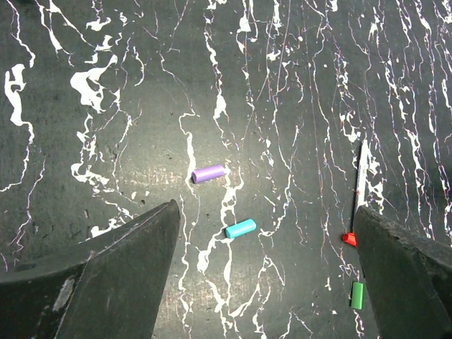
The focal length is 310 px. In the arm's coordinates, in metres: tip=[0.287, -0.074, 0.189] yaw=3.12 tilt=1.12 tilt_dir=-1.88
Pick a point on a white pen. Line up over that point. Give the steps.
White pen: at (361, 180)
Where the gripper would land: (176, 216)
Offset right in the picture ≈ 0.240 m
Offset up in the picture ≈ 0.049 m
Picture right, in the arm's axes = (cos(yaw), sin(yaw)) = (cos(3.12), sin(3.12)) = (-1.000, 0.022)
Picture up, in the arm's axes = (-sin(yaw), cos(yaw)) = (-0.022, -1.000)
Move = offset right × picture right + offset up × picture up = 0.240 × (-1.000, 0.022) + 0.049 × (-0.022, -1.000) = (-0.241, -0.044) m
Goal = tip + move = (0.287, -0.074) + (-0.241, -0.044) = (0.046, -0.118) m
Distance to move = √((-0.241)² + (-0.044)²) = 0.245 m
Lined up to begin with (within 0.02 m)? 0.245 ≥ 0.02, so no
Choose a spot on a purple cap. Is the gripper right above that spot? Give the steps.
Purple cap: at (214, 172)
Where the gripper would land: (176, 216)
Offset right in the picture ≈ 0.034 m
Offset up in the picture ≈ 0.045 m
Picture right, in the arm's axes = (cos(yaw), sin(yaw)) = (cos(3.12), sin(3.12)) = (-1.000, 0.022)
Picture up, in the arm's axes = (-sin(yaw), cos(yaw)) = (-0.022, -1.000)
Move = offset right × picture right + offset up × picture up = 0.034 × (-1.000, 0.022) + 0.045 × (-0.022, -1.000) = (-0.035, -0.044) m
Goal = tip + move = (0.287, -0.074) + (-0.035, -0.044) = (0.252, -0.118) m
Distance to move = √((-0.035)² + (-0.044)²) = 0.056 m
Lined up (within 0.02 m)? 0.056 ≥ 0.02, so no
